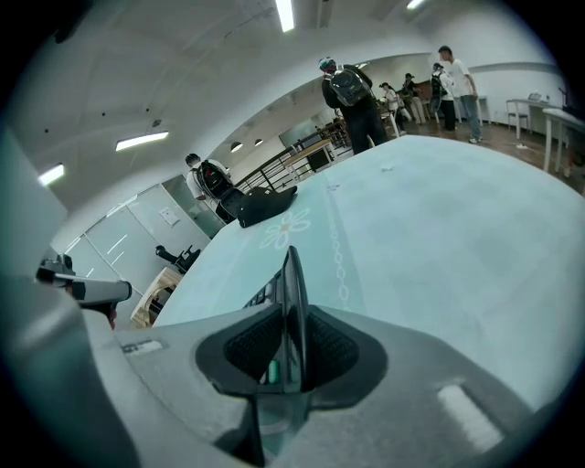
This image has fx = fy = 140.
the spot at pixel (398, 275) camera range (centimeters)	12
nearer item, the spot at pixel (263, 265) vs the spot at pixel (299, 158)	spot at pixel (263, 265)
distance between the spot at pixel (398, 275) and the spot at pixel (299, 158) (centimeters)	253
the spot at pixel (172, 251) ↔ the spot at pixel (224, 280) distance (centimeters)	328
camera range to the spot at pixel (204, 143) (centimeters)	287
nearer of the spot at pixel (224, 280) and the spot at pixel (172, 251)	spot at pixel (224, 280)
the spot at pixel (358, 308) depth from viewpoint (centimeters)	12
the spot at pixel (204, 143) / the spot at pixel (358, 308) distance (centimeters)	443
